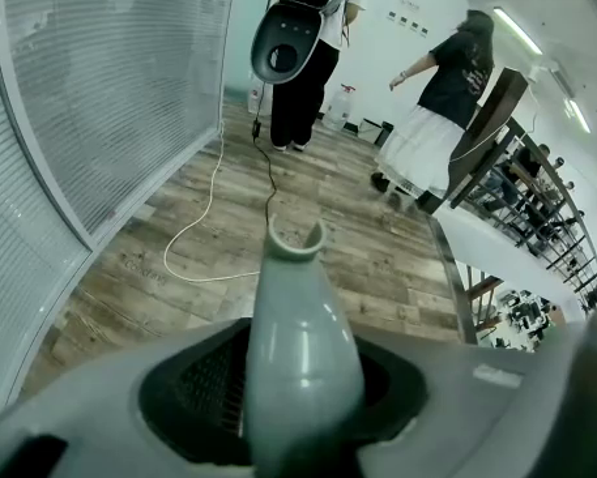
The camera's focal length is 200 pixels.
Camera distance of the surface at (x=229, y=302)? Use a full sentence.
The surface at (x=229, y=302) appears at a camera distance of 0.753 m.
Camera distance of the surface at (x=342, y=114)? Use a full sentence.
The surface at (x=342, y=114) appears at a camera distance of 2.171 m.
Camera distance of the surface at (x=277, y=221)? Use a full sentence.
The surface at (x=277, y=221) appears at a camera distance of 1.093 m.
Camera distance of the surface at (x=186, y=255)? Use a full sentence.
The surface at (x=186, y=255) appears at a camera distance of 0.805 m.
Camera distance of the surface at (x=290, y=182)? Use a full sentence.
The surface at (x=290, y=182) appears at a camera distance of 1.355 m.
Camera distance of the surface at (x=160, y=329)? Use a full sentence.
The surface at (x=160, y=329) appears at a camera distance of 0.597 m.
